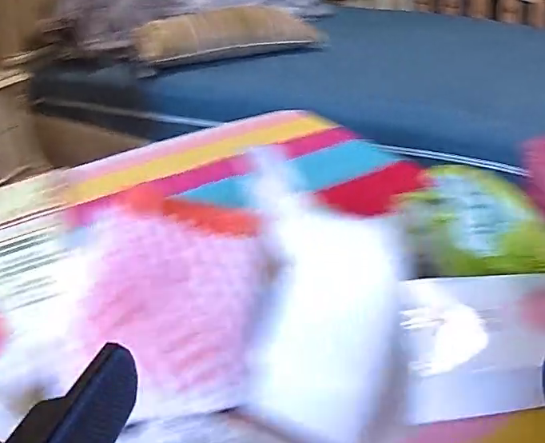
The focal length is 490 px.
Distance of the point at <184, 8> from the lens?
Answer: ~167.0 centimeters
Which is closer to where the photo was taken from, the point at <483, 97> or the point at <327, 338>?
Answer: The point at <327, 338>
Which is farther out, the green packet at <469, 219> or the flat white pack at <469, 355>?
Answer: The green packet
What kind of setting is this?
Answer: A cluttered indoor space
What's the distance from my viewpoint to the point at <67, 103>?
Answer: ~160.8 centimeters
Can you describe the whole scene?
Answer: Several items are crowded together in the foreground, including a pink one, a white one, a yellow-green one and something with bright stripes. Behind them is a blue, flat padded surface with a tan cushion on it. Dark gripper parts show at the edge, and much of the view is blurred.
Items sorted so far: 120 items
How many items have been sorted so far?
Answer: 120 items
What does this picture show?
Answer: A blurry close view of a cluttered pile of colourful and white items, with a blue padded surface and a cushion behind them.
